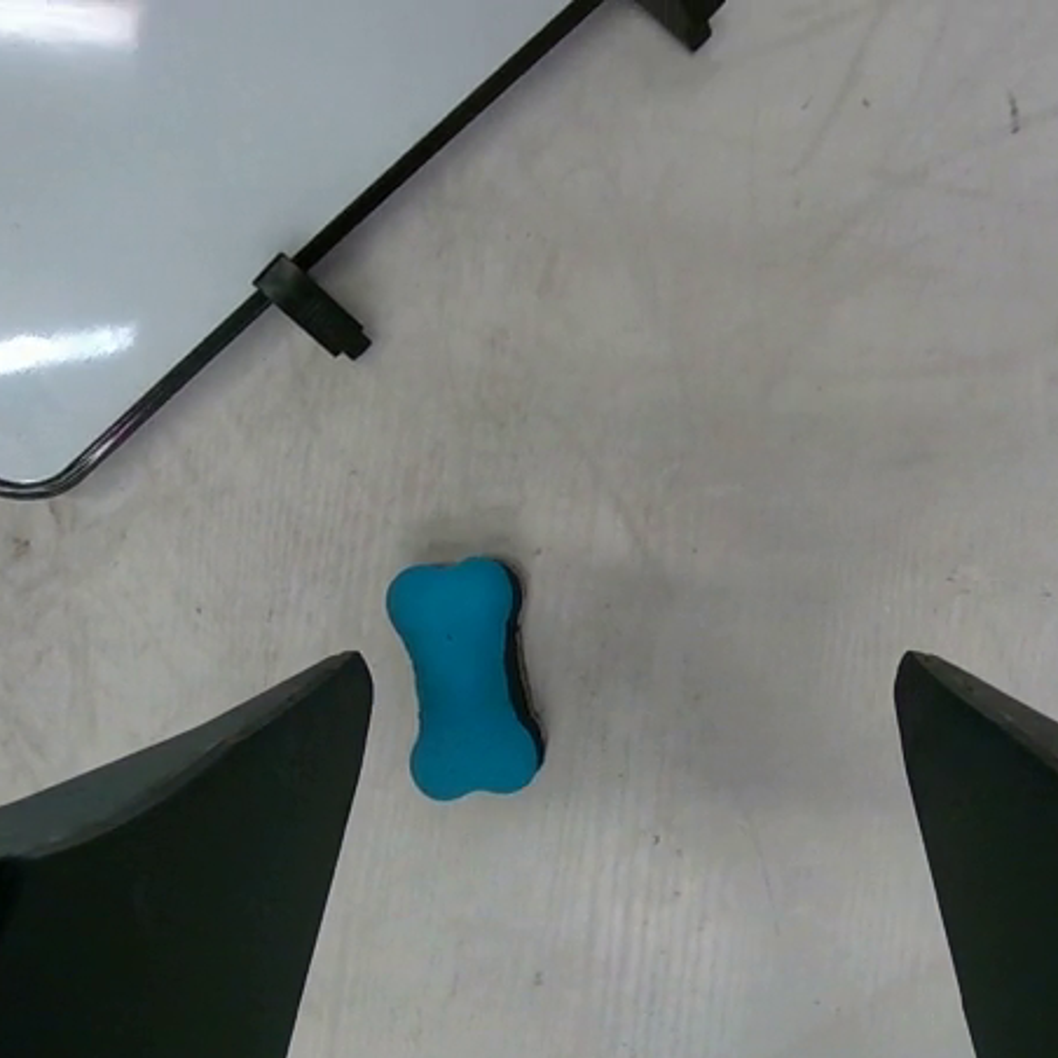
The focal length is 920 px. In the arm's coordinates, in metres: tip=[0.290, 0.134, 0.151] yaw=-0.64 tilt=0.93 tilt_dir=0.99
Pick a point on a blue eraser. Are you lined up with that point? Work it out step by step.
Blue eraser: pixel (455, 614)
Where the gripper would land if it went straight down: (671, 648)
Gap right in the picture ≈ -0.064 m
Gap up in the picture ≈ 0.011 m
Picture right, in the arm's axes = (cos(yaw), sin(yaw)) = (cos(-0.64), sin(-0.64)) = (0.802, -0.597)
Picture up, in the arm's axes = (-sin(yaw), cos(yaw)) = (0.597, 0.802)
Move = gap right × picture right + gap up × picture up = -0.064 × (0.802, -0.597) + 0.011 × (0.597, 0.802) = (-0.045, 0.047) m
Target = tip + move = (0.290, 0.134) + (-0.045, 0.047) = (0.245, 0.181) m
Distance to move = √((-0.045)² + 0.047²) = 0.065 m
Lined up (within 0.02 m)? 0.065 ≥ 0.02, so no
